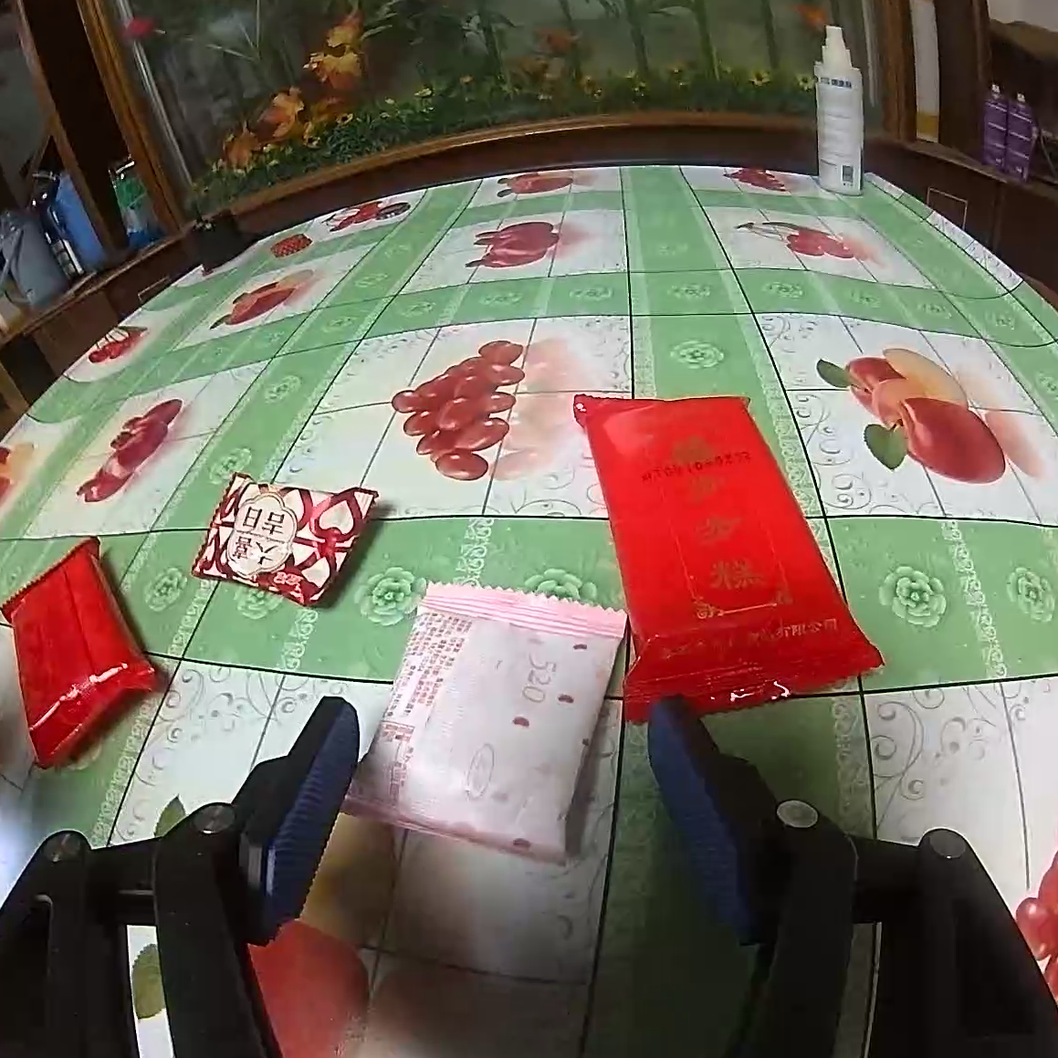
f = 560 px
Give a pixel on a long red packet, and its distance along the optical axis in cm.
721,552, 13.5 cm
Where in the image can you see a small red packet?
68,653
is there a green fruit-print tablecloth here
Yes or no?
Yes.
